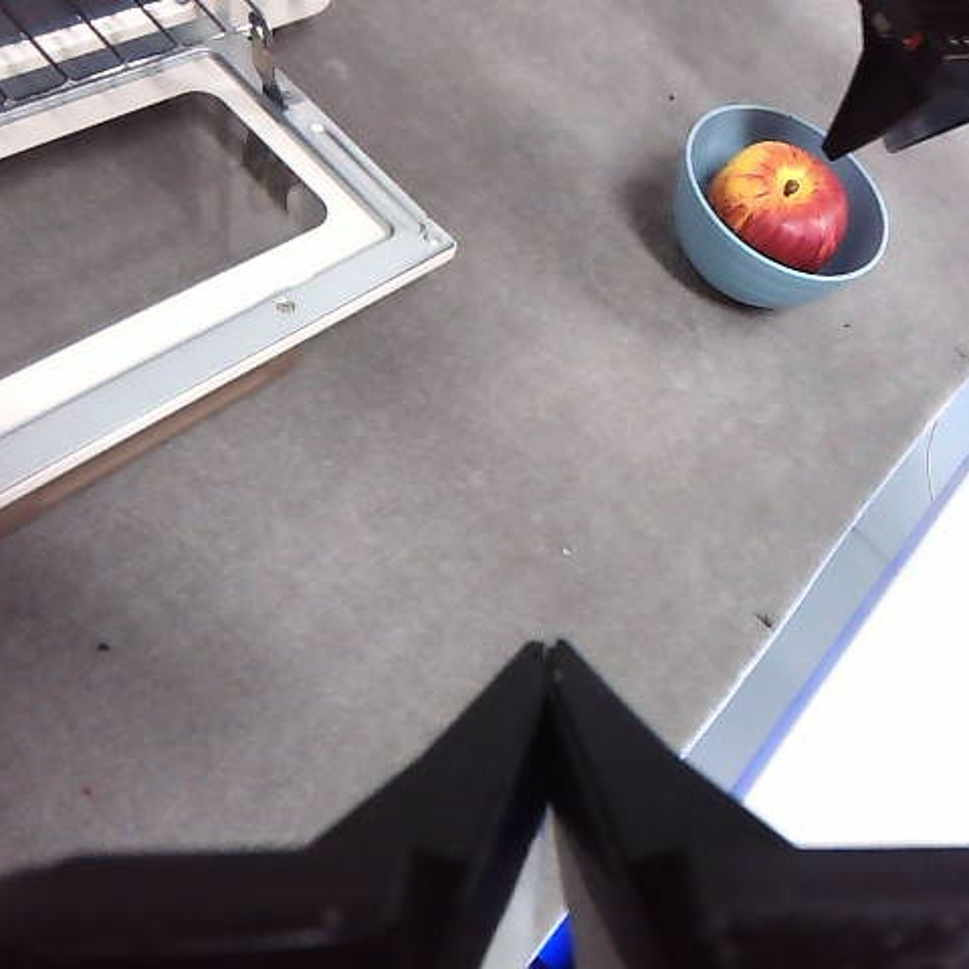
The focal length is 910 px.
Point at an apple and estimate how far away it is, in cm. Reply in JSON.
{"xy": [778, 202], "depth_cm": 46.8}
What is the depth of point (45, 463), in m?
0.304
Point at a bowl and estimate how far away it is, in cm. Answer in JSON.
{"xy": [717, 241], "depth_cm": 46.0}
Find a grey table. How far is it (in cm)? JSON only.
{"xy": [491, 467], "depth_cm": 41.2}
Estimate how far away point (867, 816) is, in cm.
39.4
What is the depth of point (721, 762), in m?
0.383
